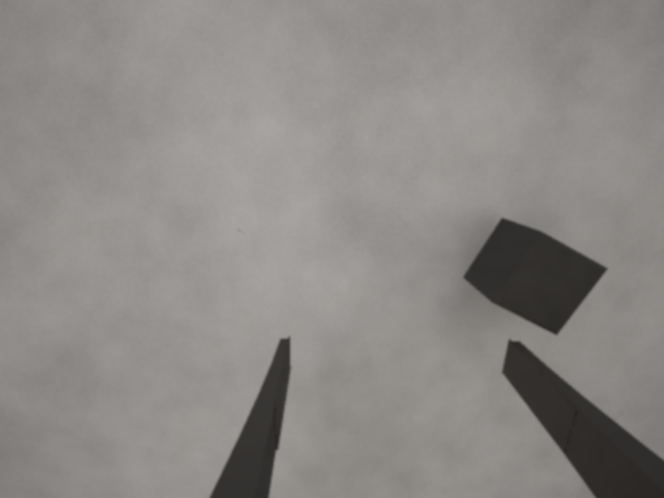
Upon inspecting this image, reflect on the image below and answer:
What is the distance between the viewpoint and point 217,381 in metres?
0.154

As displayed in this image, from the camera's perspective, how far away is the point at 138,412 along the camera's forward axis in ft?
0.515

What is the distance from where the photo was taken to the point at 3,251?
0.441 ft

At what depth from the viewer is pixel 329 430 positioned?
16.4cm

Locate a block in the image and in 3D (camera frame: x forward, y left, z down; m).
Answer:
(533, 274), at (0.115, -0.067, 0.009)

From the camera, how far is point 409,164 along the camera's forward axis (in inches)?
5.20

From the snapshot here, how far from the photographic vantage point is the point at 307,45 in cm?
12.0

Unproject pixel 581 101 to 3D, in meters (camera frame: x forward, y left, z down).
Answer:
(0.128, -0.091, -0.054)

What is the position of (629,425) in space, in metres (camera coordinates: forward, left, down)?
(0.170, -0.146, 0.086)

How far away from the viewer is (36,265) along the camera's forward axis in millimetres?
137

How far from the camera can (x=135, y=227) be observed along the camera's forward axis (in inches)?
5.28
